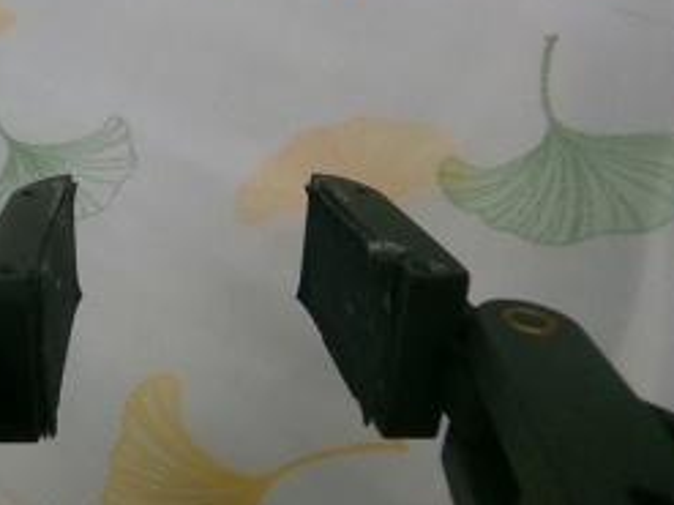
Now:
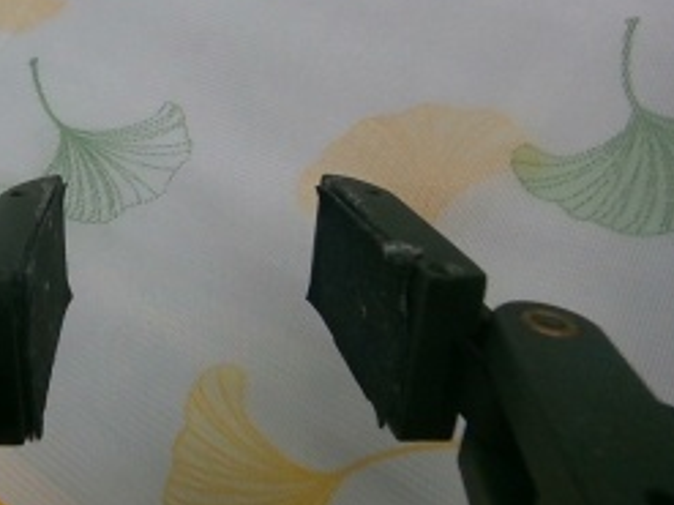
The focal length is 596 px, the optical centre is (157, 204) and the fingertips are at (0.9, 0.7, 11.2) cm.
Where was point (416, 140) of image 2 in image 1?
[350, 153]
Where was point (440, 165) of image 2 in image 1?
[372, 177]
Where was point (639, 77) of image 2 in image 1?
[556, 93]
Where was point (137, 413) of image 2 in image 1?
[77, 422]
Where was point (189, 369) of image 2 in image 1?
[128, 379]
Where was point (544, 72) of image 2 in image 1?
[470, 87]
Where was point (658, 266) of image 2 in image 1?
[564, 274]
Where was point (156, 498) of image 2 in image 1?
[95, 504]
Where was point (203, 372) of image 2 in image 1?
[140, 381]
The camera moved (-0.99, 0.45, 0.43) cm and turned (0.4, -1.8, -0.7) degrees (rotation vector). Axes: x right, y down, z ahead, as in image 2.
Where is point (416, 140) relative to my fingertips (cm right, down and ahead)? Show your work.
Same point in image 1: (350, 153)
Lens distortion: small
Corrected for the turn = (350, 153) rotated by (-0.4, 1.8, 0.7) degrees = (371, 159)
Parallax in x = 371 - 416 = -45 px
Pixels from centre = 371 - 157 = 214 px
Depth = (focal length * move right - pixels from centre * move ahead) / parallax = (596 * (-0.99) - 214 * 0.43) / (-45) = (-590.04 - 92.02) / (-45) = -682.06 / (-45) = 15.2 cm
Right of the camera = (x - centre x) * depth / focal length = (416 - 157) * 15.2 / 596 = 6.6 cm
Down from the camera = (y - centre y) * depth / focal length = (140 - 204) * 15.2 / 596 = -1.6 cm
From the fingertips = (right, down, depth) - fingertips = (6.6, -1.6, 15.2) - (0.9, 0.7, 11.2) = (5.7, -2.3, 4.0) cm
Between the fingers? no
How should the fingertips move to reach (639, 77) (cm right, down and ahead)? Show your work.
Same point in image 1: (556, 93)
Lens distortion: small
Corrected for the turn = (556, 93) rotated by (-0.4, 1.8, 0.7) degrees = (585, 100)
Parallax in x = 585 - 639 = -54 px
Pixels from centre = 585 - 157 = 428 px
Depth = (focal length * move right - pixels from centre * move ahead) / parallax = (596 * (-0.99) - 428 * 0.43) / (-54) = (-590.04 - 184.04) / (-54) = -774.08 / (-54) = 14.3 cm
Right of the camera = (x - centre x) * depth / focal length = (639 - 157) * 14.3 / 596 = 11.6 cm
Down from the camera = (y - centre y) * depth / focal length = (77 - 204) * 14.3 / 596 = -3.0 cm
From the fingertips = (right, down, depth) - fingertips = (11.6, -3.0, 14.3) - (0.9, 0.7, 11.2) = (10.7, -3.7, 3.1) cm
Between the fingers? no
